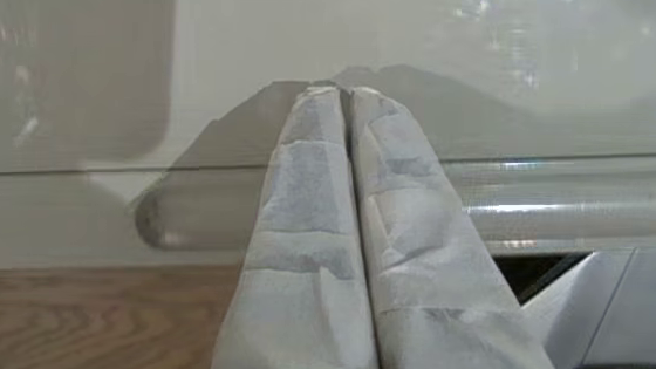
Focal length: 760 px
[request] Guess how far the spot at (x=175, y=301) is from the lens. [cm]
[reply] 77.6
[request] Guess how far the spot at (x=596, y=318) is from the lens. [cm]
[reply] 54.9
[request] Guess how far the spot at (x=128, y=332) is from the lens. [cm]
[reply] 78.1
